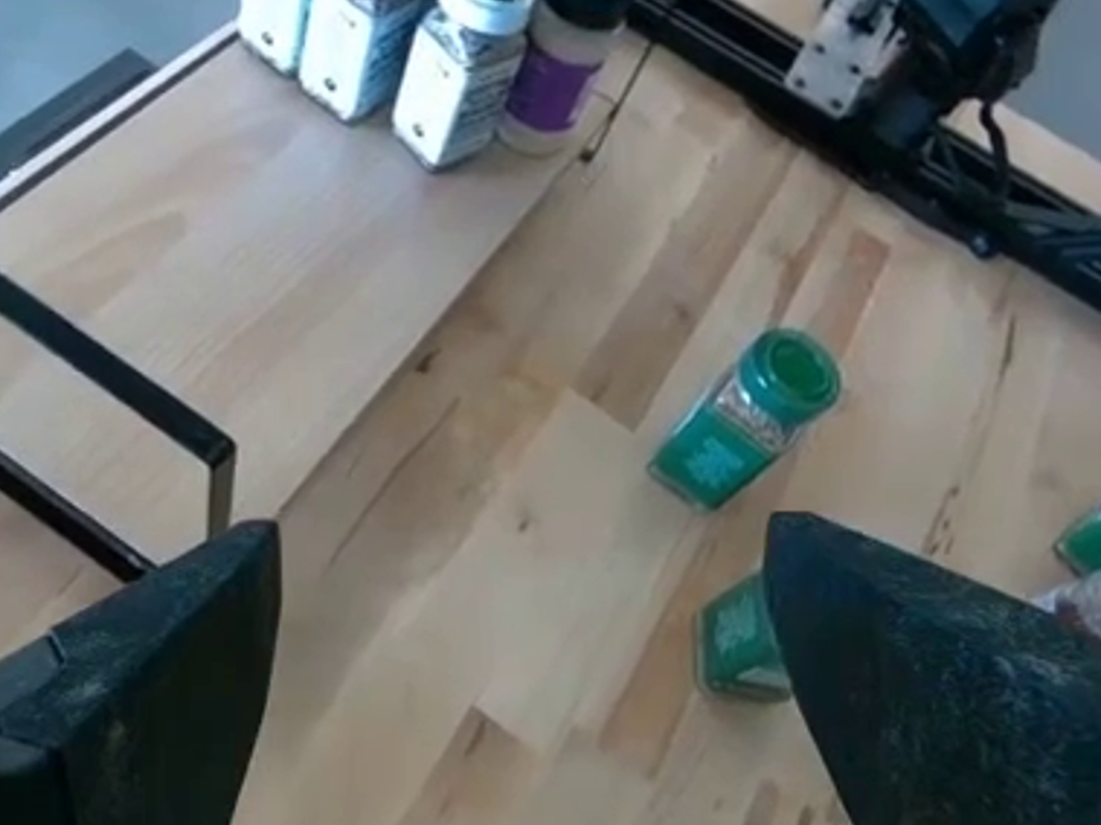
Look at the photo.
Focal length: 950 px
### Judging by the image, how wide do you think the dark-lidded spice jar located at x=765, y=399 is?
The dark-lidded spice jar located at x=765, y=399: about 0.044 m.

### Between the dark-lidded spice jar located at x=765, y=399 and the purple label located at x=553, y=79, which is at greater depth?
I'd go with the purple label.

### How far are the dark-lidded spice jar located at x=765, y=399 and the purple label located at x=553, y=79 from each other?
roughly 0.207 m

